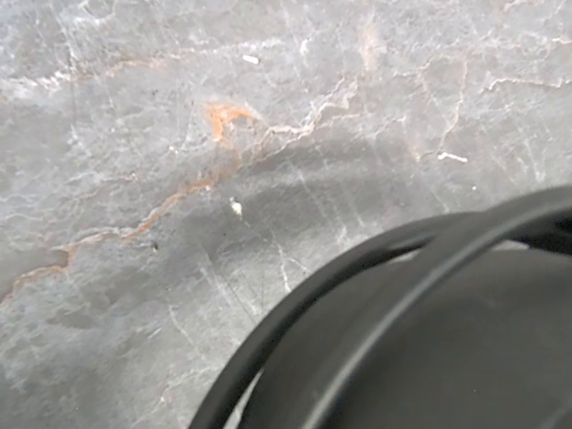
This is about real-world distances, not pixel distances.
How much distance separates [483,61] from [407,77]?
0.049 m

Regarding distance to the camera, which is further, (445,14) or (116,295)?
(445,14)

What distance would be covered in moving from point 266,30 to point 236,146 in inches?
1.86

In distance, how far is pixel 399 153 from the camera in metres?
0.194

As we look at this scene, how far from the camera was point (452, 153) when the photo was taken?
0.208 meters

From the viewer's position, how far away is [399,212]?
184 mm

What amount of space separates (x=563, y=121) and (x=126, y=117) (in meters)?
0.211

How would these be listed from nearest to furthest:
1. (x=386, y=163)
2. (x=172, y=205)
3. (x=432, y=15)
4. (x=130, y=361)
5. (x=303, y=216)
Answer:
(x=130, y=361)
(x=172, y=205)
(x=303, y=216)
(x=386, y=163)
(x=432, y=15)

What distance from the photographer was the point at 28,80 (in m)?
0.132

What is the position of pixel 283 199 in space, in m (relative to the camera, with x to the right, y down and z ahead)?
(-0.002, -0.004, 0.161)

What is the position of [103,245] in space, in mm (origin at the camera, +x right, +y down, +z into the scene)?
(-52, 9, 127)

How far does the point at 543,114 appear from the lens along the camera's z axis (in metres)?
0.247

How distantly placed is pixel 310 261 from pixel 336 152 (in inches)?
1.65

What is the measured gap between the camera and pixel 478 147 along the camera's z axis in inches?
8.55

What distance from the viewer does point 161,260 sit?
13.4 centimetres

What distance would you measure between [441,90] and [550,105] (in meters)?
0.070

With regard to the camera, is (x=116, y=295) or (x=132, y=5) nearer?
(x=116, y=295)

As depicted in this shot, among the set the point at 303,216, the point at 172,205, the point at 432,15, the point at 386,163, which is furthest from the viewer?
the point at 432,15

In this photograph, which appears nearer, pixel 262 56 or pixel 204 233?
pixel 204 233

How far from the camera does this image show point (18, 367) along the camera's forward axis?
106 millimetres

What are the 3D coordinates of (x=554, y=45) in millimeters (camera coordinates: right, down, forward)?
(132, -76, 269)

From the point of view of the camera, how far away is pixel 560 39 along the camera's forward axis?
10.78 inches
